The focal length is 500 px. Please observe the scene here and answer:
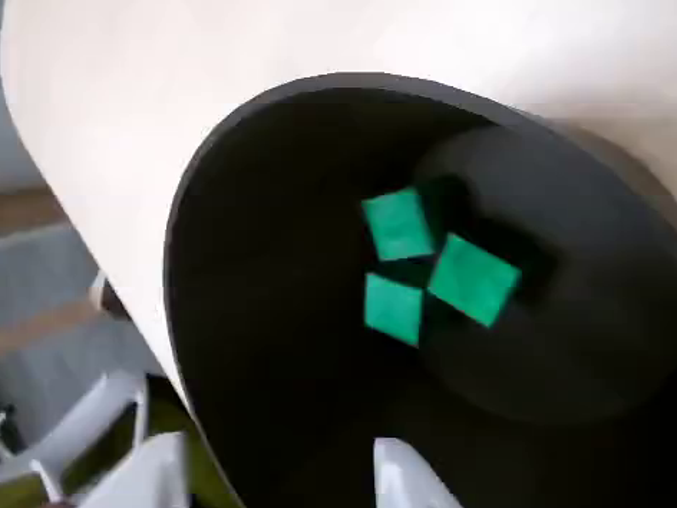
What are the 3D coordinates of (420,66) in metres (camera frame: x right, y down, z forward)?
(0.025, -0.058, 0.165)

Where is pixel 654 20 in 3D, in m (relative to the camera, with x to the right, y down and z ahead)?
(0.074, -0.055, 0.134)

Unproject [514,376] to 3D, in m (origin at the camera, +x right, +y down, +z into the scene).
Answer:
(0.058, 0.041, 0.178)

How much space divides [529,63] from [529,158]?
0.026 meters

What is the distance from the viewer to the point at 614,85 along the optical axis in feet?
0.465

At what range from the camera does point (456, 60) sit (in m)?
0.159

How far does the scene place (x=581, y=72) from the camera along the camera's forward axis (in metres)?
0.145

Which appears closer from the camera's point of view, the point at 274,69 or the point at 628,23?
the point at 628,23

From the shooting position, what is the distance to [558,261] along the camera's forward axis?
6.39 inches

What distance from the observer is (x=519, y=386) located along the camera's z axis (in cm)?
17.7

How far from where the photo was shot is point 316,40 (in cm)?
18.6

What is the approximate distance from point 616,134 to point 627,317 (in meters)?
0.051

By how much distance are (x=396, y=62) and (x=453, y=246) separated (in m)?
0.063

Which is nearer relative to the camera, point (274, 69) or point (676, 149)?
point (676, 149)

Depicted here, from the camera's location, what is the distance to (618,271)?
0.507 ft

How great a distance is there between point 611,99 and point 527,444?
0.105m

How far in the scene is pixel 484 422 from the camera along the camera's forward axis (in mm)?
182

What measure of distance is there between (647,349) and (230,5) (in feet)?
0.631

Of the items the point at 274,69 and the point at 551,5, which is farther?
the point at 274,69

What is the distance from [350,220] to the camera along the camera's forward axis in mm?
176
